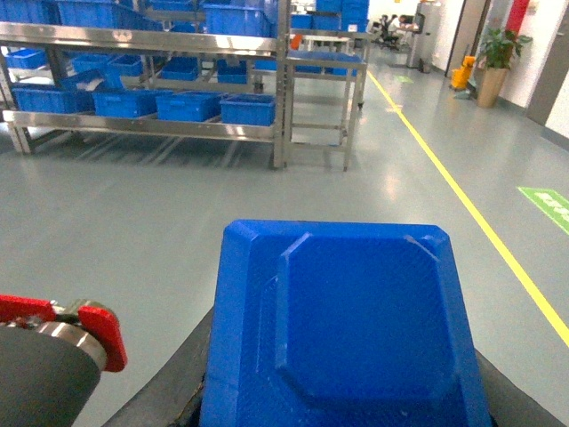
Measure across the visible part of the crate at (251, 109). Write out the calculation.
Actual size ≈ 35.8 cm
Edge pixels: (221, 109), (274, 109)
Apparent size = 274 - 221 = 53 px
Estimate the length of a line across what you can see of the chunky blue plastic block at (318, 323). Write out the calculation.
Actual size ≈ 4.6 cm
Edge pixels: (212, 323), (468, 323)
Apparent size = 468 - 212 = 256 px
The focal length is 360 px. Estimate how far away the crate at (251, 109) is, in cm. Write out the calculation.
Distance from the camera = focal length · actual size / apparent size = 360 · 35.8 / 53 = 243.2 cm
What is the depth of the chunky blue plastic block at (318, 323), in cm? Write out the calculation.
Distance from the camera = focal length · actual size / apparent size = 360 · 4.6 / 256 = 6.5 cm
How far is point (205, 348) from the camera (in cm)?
6.8
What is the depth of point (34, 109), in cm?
249.9
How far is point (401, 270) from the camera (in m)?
0.067
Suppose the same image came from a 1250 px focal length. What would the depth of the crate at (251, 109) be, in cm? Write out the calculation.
Distance from the camera = focal length · actual size / apparent size = 1250 · 35.8 / 53 = 844.3 cm
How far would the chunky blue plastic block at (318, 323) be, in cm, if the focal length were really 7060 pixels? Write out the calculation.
Distance from the camera = focal length · actual size / apparent size = 7060 · 4.6 / 256 = 126.9 cm
